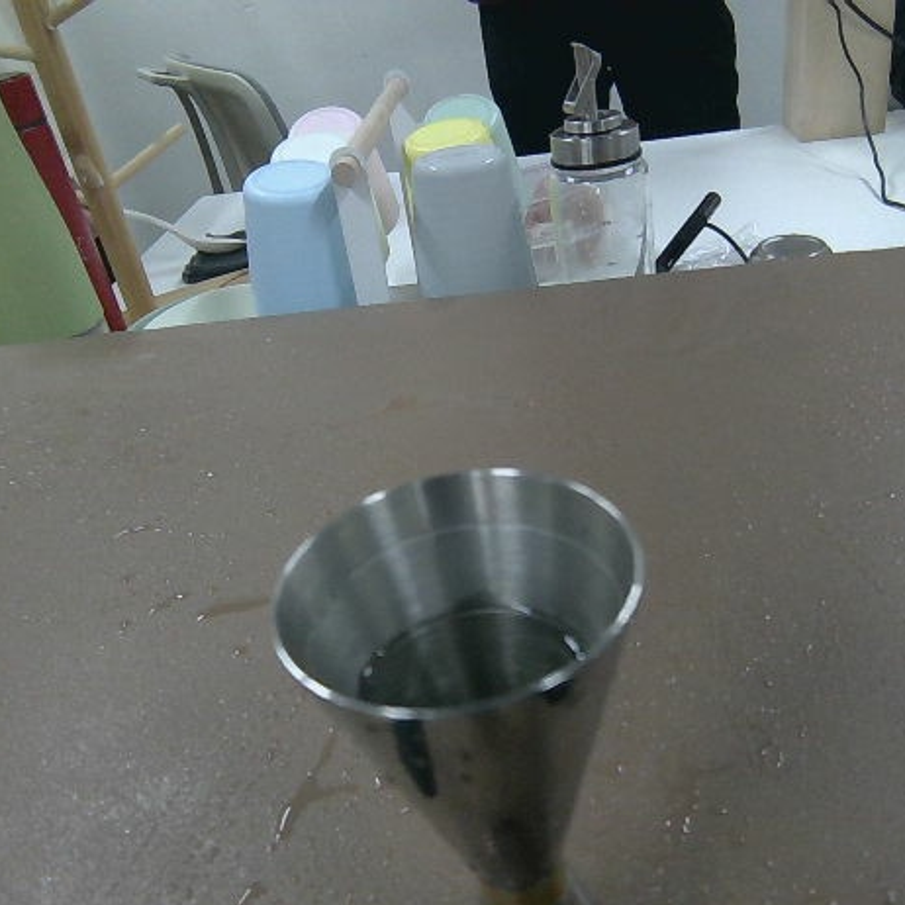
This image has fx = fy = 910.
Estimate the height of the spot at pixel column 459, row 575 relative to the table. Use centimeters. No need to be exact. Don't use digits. ten centimetres
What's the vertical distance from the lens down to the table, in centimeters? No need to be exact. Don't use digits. nineteen centimetres
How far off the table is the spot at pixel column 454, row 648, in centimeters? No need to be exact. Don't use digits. nine centimetres
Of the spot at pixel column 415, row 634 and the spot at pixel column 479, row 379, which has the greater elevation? the spot at pixel column 415, row 634
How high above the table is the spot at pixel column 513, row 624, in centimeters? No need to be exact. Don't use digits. nine centimetres
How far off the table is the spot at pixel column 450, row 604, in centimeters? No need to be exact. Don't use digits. ten centimetres
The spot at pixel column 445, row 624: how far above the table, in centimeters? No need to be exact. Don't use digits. nine centimetres
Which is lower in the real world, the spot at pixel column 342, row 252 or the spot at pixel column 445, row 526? the spot at pixel column 342, row 252
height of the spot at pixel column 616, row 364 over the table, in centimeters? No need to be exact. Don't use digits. zero centimetres
